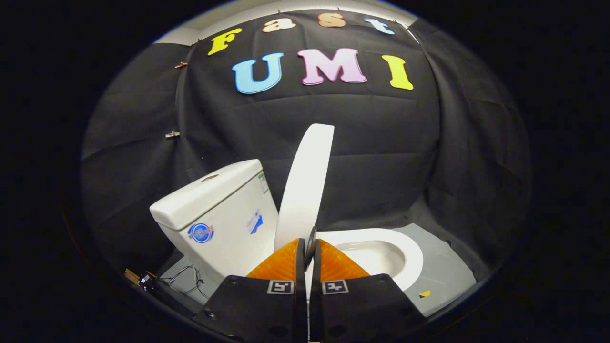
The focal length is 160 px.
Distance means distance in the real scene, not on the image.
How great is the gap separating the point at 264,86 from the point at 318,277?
2.923 ft

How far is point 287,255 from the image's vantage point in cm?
10.4

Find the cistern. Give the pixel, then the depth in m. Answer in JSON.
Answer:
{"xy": [214, 223], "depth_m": 0.231}

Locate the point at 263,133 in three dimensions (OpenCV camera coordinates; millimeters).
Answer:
(-233, -259, 739)

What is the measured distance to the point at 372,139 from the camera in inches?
28.29

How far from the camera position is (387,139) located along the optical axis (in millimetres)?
713

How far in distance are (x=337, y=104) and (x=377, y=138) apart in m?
0.282

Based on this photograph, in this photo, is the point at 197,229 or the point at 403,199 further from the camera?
the point at 403,199

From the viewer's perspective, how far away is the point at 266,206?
0.416 metres

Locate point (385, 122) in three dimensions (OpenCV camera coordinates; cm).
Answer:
(38.9, -32.8, 68.6)

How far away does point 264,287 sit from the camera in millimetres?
60

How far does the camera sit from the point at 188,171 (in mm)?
824

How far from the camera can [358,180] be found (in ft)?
2.589

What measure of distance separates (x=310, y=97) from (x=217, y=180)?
0.641m

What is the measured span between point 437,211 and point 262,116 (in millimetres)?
1217

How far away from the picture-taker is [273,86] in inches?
26.11

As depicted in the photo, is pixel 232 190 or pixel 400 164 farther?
pixel 400 164

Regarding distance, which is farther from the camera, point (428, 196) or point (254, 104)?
point (428, 196)

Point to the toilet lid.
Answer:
[305,190]
